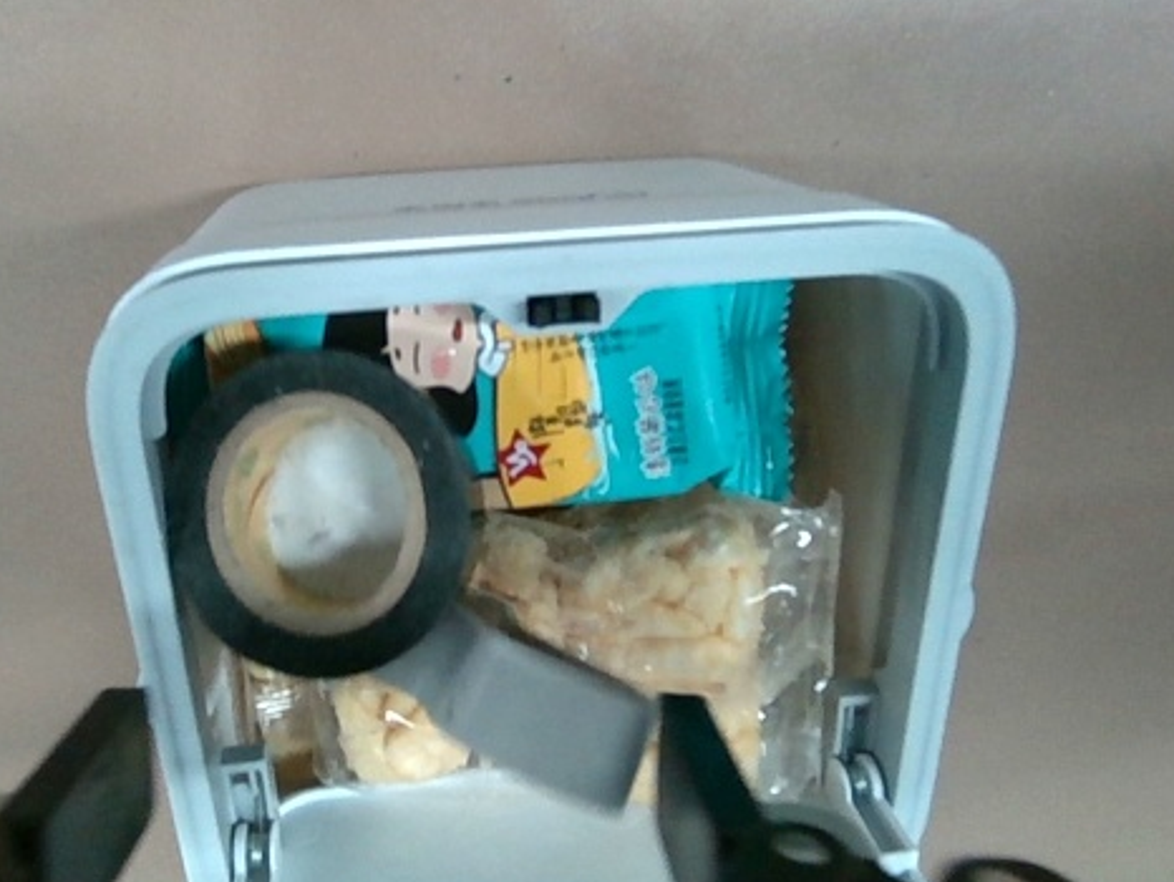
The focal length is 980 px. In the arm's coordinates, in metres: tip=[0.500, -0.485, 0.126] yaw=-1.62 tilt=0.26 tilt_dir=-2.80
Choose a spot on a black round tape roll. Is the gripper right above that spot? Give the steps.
Black round tape roll: pixel (318, 475)
Where the gripper would land: (396, 670)
Error right in the image ≈ -0.011 m
Error up in the image ≈ 0.047 m
Image right, in the arm's axes = (cos(yaw), sin(yaw)) = (cos(-1.62), sin(-1.62)) = (-0.049, -0.999)
Image up, in the arm's axes = (-sin(yaw), cos(yaw)) = (0.999, -0.049)
Move = error right * image right + error up * image up = -0.011 * (-0.049, -0.999) + 0.047 * (0.999, -0.049) = (0.047, 0.009) m
Goal = tip + move = (0.500, -0.485) + (0.047, 0.009) = (0.547, -0.476) m
Length of the move = sqrt(0.047^2 + 0.009^2) = 0.048 m
Lined up (within 0.02 m)? 0.048 >= 0.02, so no
